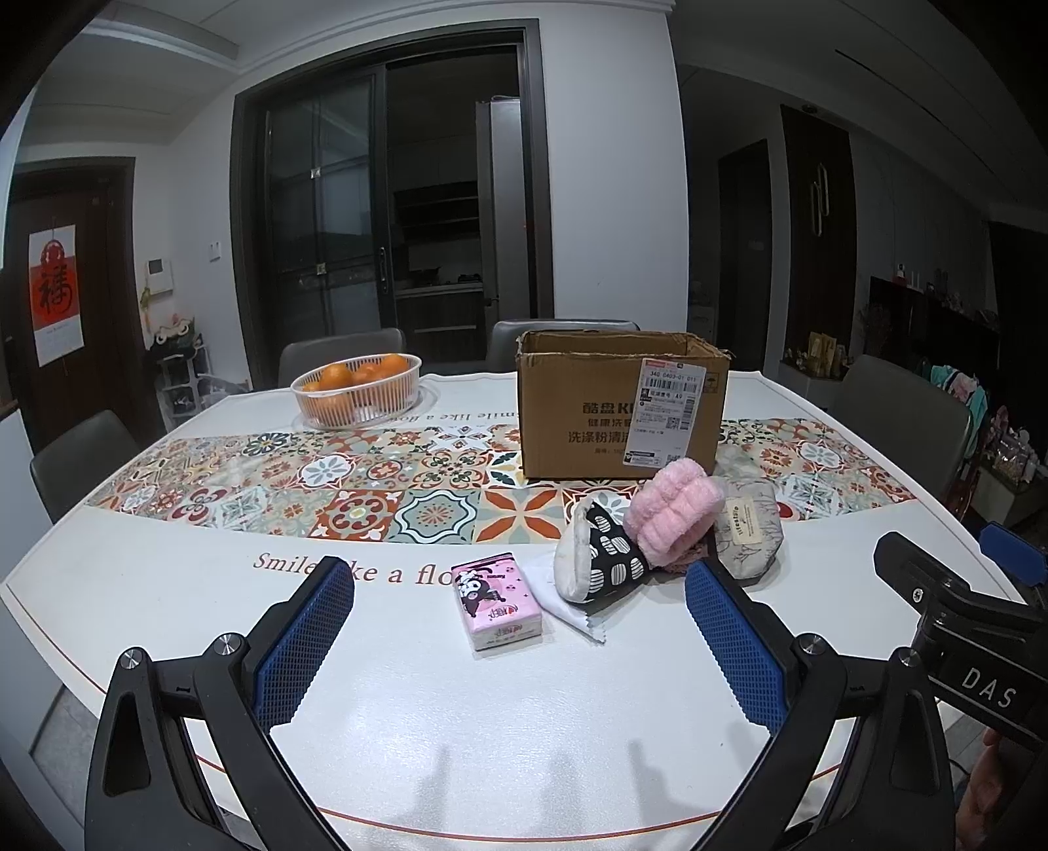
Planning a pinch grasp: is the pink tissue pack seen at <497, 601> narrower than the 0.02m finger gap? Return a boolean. False
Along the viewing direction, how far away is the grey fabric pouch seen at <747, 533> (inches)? Approximately 12.0in.
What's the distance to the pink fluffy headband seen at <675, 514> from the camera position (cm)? Approximately 28.8cm.
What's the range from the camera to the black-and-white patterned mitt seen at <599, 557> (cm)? Approximately 28.3cm.
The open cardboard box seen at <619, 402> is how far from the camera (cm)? Approximately 42.1cm.
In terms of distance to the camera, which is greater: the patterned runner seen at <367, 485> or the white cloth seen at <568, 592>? The patterned runner.
